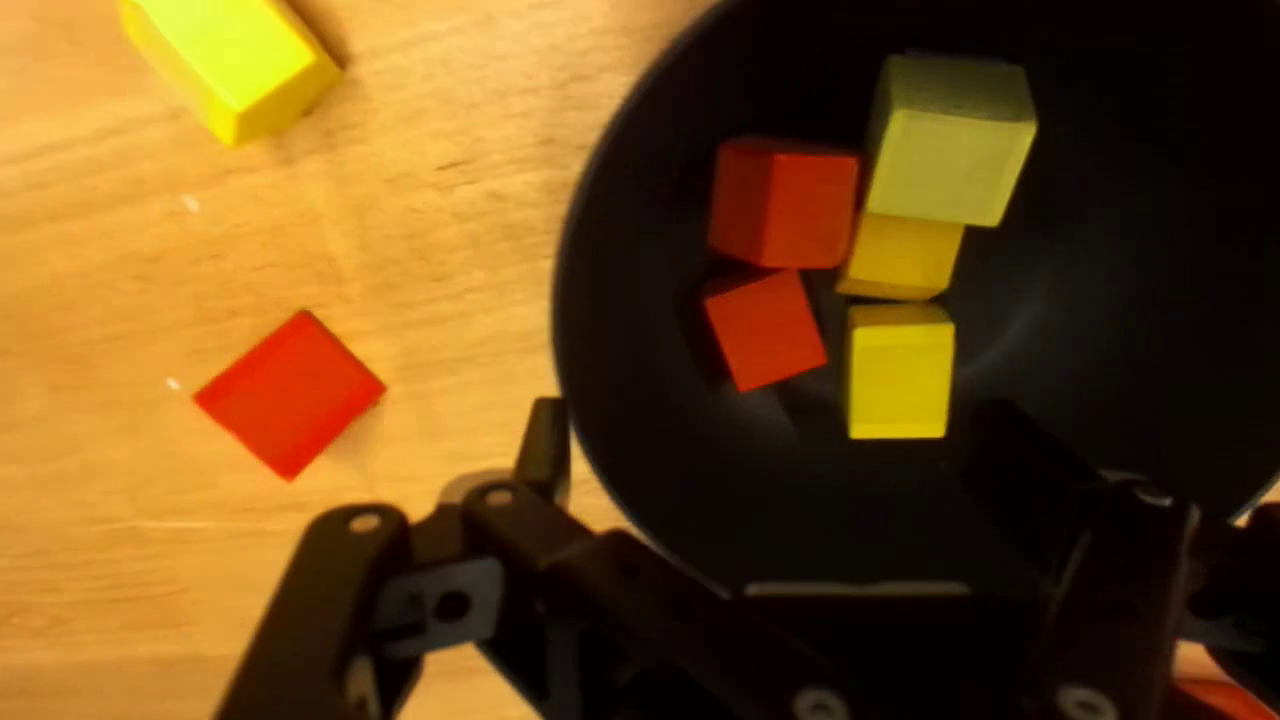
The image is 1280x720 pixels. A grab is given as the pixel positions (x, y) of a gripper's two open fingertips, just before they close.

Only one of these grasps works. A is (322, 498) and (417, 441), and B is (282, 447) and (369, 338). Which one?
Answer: B

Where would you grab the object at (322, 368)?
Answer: [[239, 340], [360, 443]]

